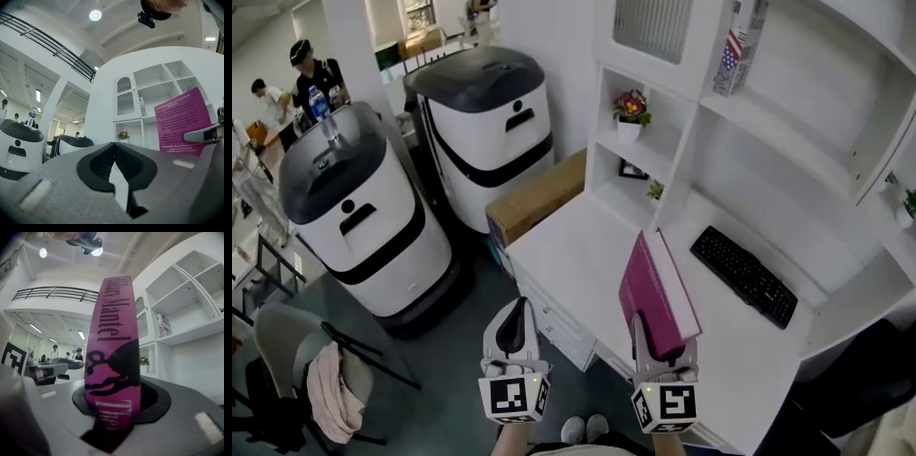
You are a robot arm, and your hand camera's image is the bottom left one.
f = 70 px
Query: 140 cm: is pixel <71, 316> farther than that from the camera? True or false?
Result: true
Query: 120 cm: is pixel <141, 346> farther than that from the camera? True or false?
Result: false
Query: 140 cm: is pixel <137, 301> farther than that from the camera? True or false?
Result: false
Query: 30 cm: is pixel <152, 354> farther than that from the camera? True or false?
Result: true
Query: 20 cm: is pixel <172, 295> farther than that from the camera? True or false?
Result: true
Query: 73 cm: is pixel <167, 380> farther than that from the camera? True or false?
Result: false
